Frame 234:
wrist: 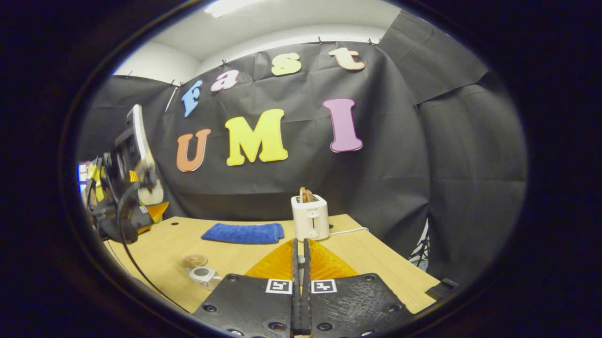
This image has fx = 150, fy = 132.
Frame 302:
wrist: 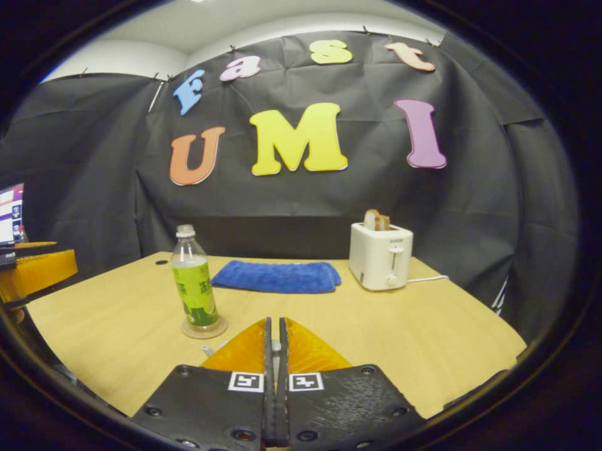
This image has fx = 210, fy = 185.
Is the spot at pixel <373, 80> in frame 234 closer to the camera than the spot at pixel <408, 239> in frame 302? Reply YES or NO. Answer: NO
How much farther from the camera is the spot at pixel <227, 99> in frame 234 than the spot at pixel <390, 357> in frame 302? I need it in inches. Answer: 23.1
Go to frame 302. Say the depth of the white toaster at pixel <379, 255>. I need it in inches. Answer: 17.6
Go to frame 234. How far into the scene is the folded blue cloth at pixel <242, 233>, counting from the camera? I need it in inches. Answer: 22.2
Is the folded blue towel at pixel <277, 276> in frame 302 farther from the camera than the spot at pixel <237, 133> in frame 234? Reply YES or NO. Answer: NO
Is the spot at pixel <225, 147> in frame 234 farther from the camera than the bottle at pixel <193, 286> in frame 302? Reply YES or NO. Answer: YES
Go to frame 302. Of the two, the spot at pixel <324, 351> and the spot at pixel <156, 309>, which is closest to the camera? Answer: spot at pixel <324, 351>
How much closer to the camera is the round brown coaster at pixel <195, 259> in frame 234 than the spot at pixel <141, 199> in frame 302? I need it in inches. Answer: 20.9
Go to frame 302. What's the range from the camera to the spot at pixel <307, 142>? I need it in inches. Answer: 27.1
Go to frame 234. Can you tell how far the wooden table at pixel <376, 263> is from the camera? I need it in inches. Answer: 11.5
